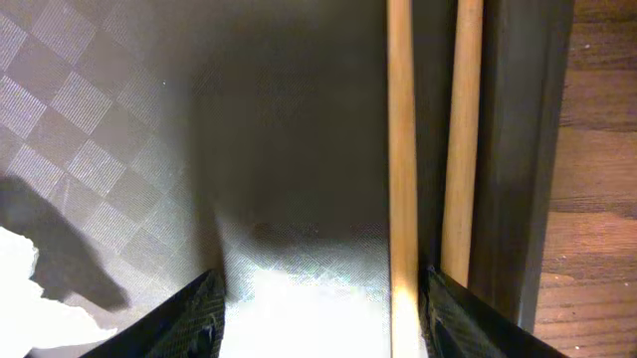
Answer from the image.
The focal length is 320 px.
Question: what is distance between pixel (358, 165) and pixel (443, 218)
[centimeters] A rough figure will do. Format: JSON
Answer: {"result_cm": 3}

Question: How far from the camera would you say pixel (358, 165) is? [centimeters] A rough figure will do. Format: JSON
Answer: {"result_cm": 9}

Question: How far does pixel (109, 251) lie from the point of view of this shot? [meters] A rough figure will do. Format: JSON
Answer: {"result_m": 0.10}

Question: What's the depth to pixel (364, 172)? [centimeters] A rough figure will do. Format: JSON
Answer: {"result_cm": 9}

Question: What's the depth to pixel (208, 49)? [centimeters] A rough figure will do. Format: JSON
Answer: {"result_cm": 8}

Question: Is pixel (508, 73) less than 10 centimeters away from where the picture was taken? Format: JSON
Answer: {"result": true}

